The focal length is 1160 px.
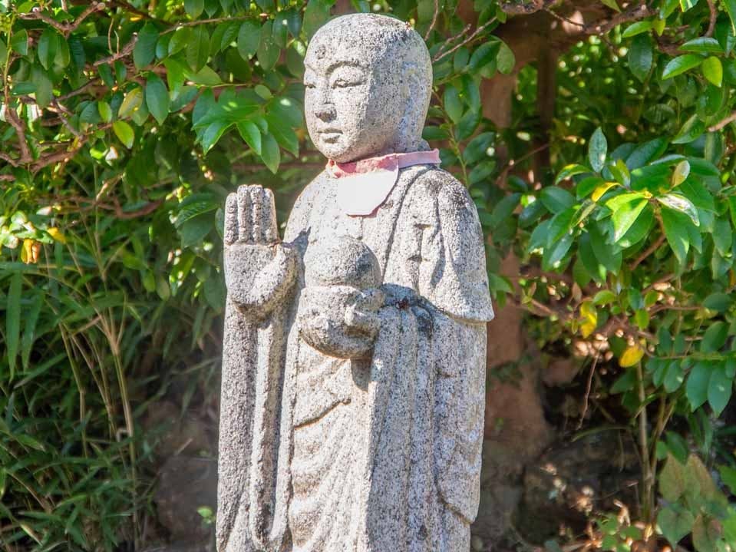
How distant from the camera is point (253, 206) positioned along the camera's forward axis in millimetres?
3096

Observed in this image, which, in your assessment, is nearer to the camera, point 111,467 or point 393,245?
point 393,245

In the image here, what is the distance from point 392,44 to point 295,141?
93 centimetres

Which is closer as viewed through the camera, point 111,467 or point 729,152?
point 729,152

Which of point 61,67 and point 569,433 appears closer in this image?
point 61,67

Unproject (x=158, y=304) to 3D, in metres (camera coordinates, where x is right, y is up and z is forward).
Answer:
(-1.05, -0.14, 5.82)

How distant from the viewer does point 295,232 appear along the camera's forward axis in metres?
3.34

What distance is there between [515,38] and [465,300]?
2.37m

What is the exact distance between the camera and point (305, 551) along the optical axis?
10.1 feet

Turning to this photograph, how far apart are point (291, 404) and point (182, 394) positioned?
3.00 metres

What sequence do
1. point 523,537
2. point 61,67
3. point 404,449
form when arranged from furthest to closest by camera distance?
point 523,537 → point 61,67 → point 404,449

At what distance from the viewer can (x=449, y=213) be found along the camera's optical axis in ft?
10.1

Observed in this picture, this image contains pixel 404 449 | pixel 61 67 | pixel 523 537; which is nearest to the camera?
pixel 404 449

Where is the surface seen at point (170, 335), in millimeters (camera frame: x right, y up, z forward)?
(-996, -302, 5850)

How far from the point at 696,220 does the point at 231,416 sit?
150cm

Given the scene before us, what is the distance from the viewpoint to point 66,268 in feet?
18.1

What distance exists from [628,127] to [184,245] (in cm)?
209

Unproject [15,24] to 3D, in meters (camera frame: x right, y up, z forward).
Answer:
(-1.23, 0.88, 4.06)

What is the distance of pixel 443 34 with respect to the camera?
186 inches

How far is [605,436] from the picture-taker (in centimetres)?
559

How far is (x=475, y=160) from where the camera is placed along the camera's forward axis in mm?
4545

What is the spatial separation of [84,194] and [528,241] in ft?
8.19

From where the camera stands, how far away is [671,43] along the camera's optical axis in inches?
166
